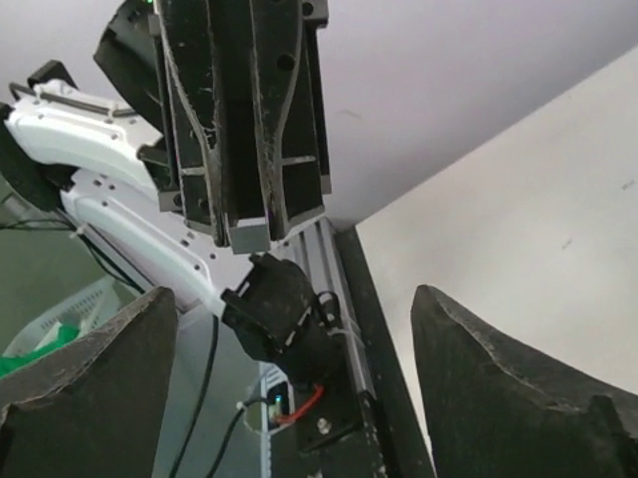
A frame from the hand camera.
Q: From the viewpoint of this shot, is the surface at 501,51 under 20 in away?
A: no
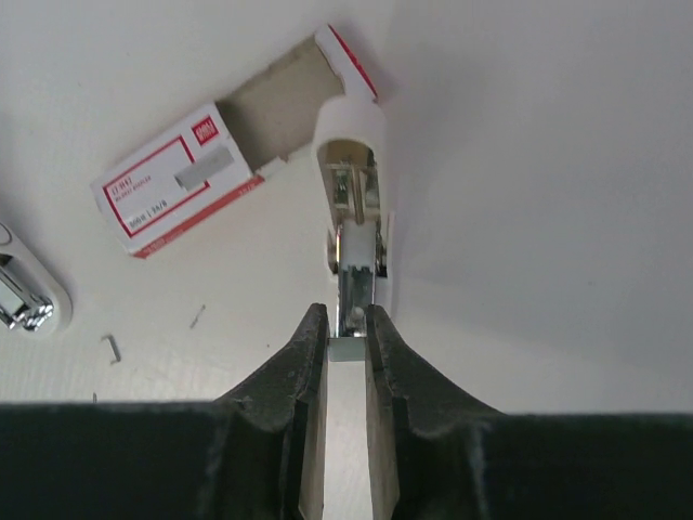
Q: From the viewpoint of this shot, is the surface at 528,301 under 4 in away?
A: no
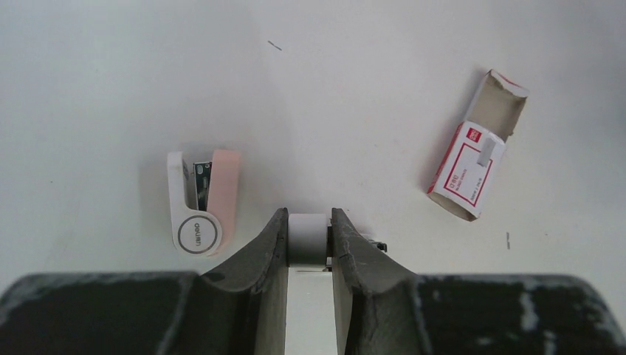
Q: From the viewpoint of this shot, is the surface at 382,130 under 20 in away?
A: yes
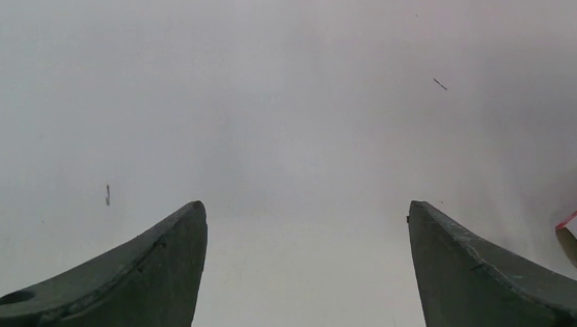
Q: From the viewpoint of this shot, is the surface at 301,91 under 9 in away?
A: no
